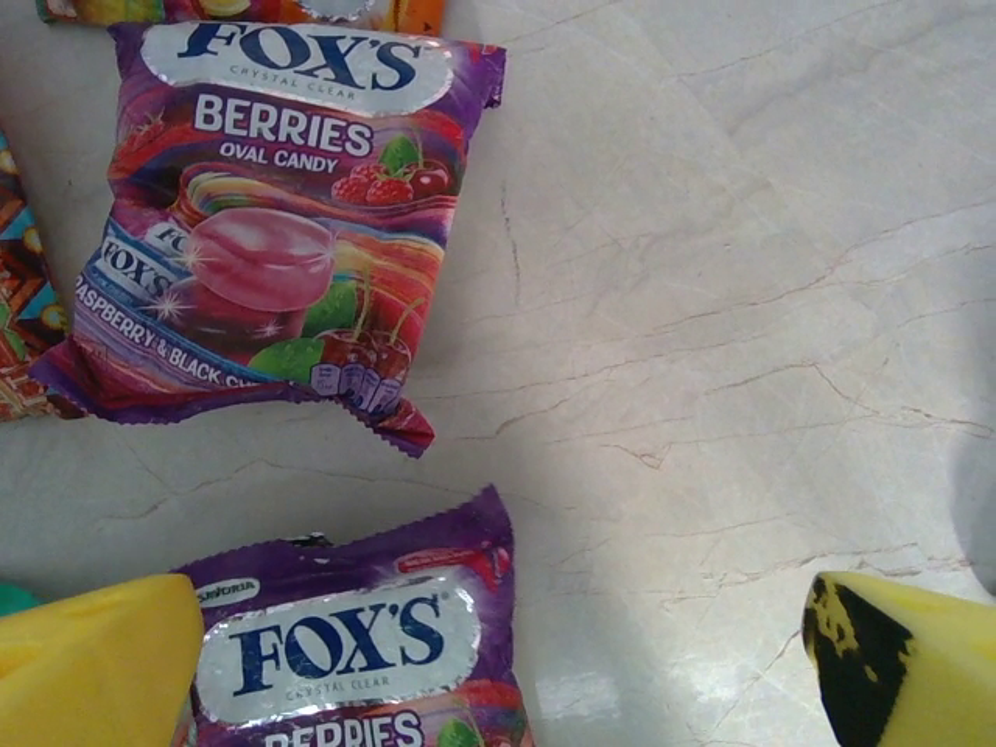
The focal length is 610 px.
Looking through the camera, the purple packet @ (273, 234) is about 7.1 inches away.
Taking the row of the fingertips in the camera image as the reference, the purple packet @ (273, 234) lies above it.
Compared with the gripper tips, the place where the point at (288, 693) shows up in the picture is lower.
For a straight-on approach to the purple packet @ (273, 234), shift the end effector 2.6 inches left and 1.2 inches up.
